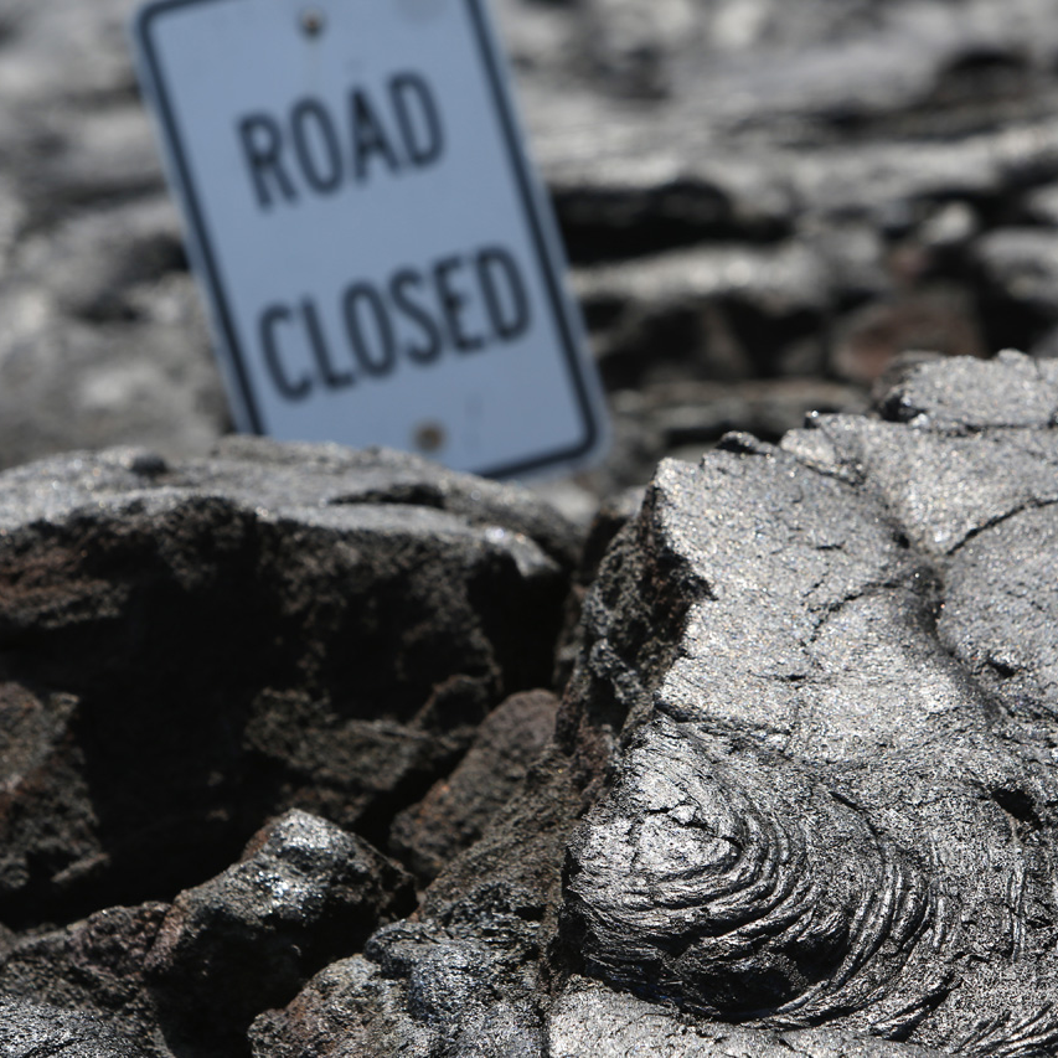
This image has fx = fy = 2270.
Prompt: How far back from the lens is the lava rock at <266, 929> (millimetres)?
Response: 1350

